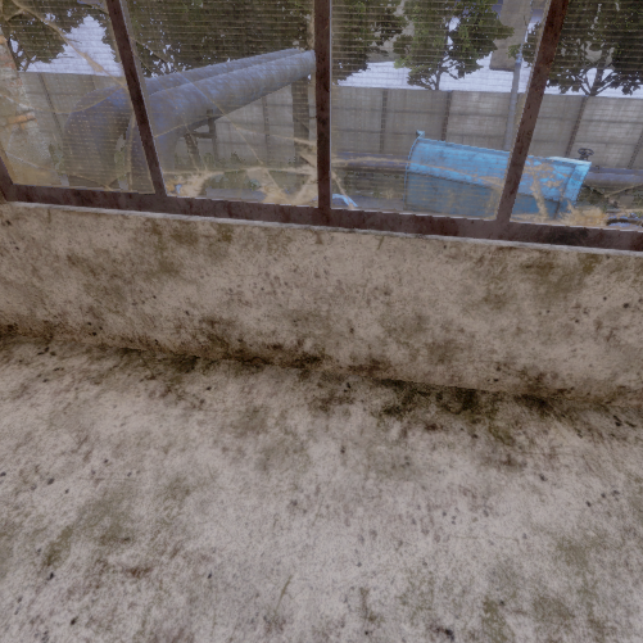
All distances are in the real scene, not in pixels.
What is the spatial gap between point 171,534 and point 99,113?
5.73 m

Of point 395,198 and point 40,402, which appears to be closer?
point 40,402

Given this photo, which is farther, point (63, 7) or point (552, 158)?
point (63, 7)

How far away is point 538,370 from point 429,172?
44.3 ft

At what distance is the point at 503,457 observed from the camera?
1.74 m

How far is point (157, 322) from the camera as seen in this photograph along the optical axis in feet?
7.33

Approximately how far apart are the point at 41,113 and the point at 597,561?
95.8 ft

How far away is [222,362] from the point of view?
228cm

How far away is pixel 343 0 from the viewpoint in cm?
1949

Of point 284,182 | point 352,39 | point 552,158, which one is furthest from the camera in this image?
point 352,39

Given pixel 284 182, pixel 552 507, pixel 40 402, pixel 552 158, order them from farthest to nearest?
pixel 284 182 > pixel 552 158 > pixel 40 402 > pixel 552 507

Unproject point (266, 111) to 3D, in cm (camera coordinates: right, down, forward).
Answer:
(-262, -1027, 2041)

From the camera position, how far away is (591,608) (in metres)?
1.27

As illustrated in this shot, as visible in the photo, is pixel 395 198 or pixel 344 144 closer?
pixel 395 198

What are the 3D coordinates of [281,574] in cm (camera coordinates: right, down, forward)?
(-13, 86, 140)

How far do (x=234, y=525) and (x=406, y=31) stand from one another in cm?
9205

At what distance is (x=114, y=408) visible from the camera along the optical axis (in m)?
2.03

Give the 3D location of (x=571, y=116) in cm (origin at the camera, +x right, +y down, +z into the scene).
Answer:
(1123, -917, 1784)

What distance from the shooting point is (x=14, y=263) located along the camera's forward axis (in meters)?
2.18

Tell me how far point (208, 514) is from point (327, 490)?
46cm

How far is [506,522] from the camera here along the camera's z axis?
1.51 m

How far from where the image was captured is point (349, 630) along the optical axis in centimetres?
126

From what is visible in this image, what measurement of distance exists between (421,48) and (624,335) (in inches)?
1014
